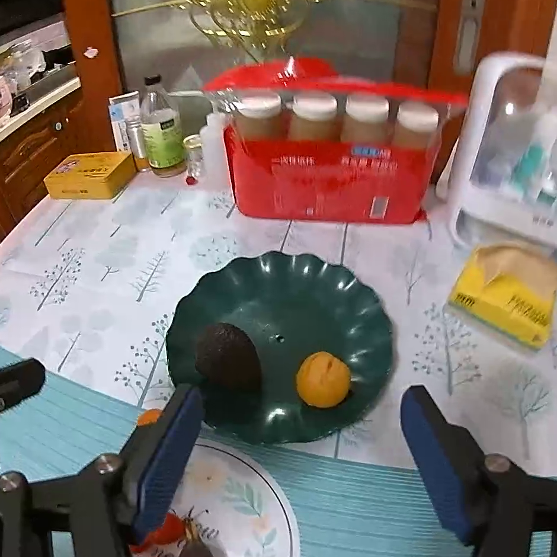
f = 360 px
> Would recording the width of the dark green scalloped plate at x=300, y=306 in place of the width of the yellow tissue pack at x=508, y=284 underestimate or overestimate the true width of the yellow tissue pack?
overestimate
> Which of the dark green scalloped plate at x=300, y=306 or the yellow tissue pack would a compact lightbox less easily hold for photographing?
the dark green scalloped plate
